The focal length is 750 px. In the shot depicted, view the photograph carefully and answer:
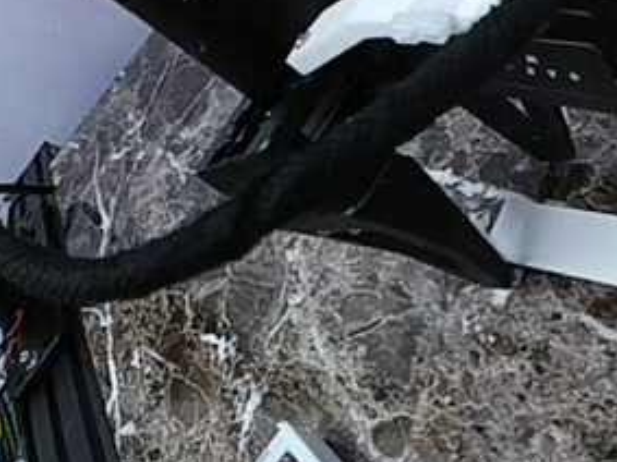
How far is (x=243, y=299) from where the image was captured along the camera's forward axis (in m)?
0.35

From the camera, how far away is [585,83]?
13.9 cm

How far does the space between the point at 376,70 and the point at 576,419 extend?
0.384 feet

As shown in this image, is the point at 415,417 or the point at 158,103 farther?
the point at 158,103

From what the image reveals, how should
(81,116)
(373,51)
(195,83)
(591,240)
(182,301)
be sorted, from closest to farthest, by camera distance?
(373,51)
(591,240)
(182,301)
(195,83)
(81,116)

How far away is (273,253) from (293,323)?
4.5 cm

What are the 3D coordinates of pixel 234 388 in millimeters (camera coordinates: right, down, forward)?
(-33, 69, 324)

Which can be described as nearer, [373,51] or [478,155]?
[373,51]

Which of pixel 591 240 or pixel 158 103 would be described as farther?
pixel 158 103

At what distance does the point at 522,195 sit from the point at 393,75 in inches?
3.99

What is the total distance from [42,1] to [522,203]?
1.740 feet

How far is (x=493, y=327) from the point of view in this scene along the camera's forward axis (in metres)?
0.25

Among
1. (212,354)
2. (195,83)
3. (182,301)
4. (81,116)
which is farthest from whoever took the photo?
(81,116)

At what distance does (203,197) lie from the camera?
426 mm

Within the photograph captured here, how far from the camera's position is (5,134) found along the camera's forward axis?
68.9 cm

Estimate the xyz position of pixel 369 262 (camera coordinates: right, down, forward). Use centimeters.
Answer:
(2.5, 1.3, 30.4)

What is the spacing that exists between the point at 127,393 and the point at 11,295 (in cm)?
17.5

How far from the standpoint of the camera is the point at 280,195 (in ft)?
0.29

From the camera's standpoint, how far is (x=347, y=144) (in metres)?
0.09

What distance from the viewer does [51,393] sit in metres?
0.45

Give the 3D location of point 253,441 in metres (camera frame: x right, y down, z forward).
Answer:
(-0.023, 0.086, 0.300)

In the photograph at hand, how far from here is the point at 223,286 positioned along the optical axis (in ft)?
1.21

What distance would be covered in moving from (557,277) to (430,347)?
5.2cm
